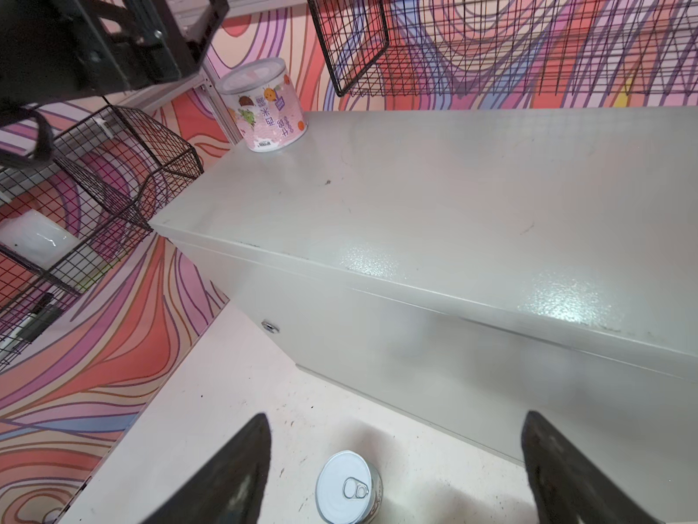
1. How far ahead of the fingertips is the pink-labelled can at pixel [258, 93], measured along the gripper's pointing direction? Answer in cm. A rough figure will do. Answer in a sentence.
The forward offset of the pink-labelled can at pixel [258, 93] from the gripper's fingertips along the approach axis is 27cm.
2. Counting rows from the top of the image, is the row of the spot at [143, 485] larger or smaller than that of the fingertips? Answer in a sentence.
The row number is larger for the spot at [143, 485].
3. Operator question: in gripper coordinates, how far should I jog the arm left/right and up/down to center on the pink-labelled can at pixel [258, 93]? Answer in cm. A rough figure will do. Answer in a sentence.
Aligning the claw with the pink-labelled can at pixel [258, 93] in the gripper's own frame takes 13cm left and 10cm up.
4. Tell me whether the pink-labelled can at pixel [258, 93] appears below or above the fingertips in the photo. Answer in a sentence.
The pink-labelled can at pixel [258, 93] appears above the fingertips in the photo.
